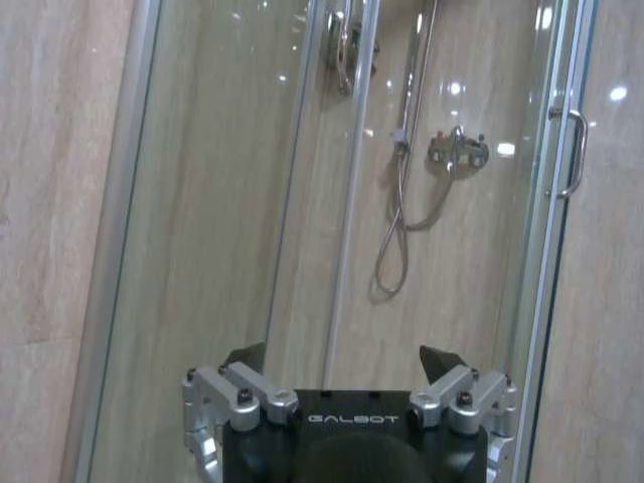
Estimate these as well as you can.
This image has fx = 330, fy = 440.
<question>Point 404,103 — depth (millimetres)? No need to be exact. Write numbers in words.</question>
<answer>one thousand three hundred fifteen millimetres</answer>
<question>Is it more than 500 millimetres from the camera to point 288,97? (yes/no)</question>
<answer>yes</answer>
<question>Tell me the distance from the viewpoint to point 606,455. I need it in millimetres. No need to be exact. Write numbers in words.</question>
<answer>one thousand five millimetres</answer>
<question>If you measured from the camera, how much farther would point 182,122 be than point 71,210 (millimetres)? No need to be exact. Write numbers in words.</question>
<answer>one hundred seventy-one millimetres</answer>
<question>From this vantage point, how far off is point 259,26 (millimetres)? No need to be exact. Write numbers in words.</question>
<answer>one thousand four millimetres</answer>
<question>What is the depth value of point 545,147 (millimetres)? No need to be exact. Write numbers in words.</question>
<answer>eight hundred sixteen millimetres</answer>
